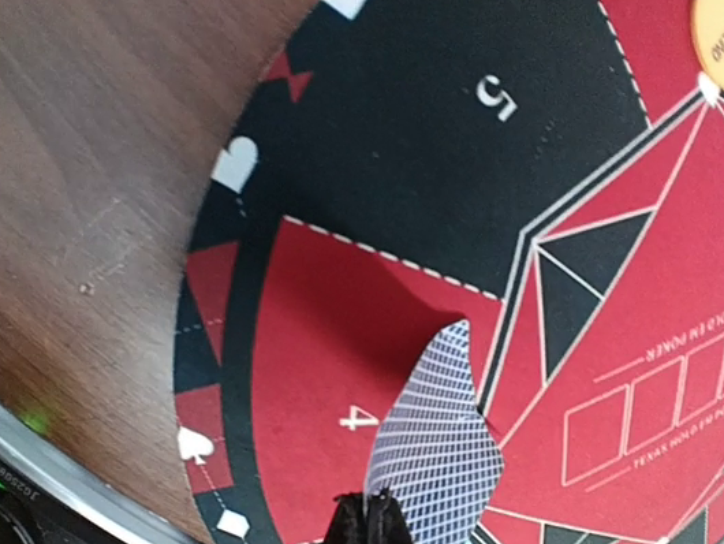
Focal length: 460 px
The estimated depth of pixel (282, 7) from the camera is 11.4 centimeters.
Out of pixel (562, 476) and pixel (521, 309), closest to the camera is pixel (521, 309).
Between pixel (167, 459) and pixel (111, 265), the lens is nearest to pixel (111, 265).
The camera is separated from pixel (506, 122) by 13.4 centimeters.
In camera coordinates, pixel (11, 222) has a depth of 11.4 centimeters.
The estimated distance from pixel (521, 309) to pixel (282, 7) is 12.3 centimeters.
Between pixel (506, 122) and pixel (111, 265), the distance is 12.9 centimeters.
